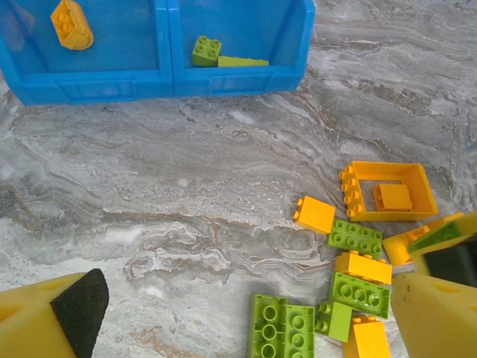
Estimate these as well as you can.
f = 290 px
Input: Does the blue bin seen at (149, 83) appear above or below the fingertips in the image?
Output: above
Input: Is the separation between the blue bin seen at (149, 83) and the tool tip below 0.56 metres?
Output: yep
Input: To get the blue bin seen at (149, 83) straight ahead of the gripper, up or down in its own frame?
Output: up
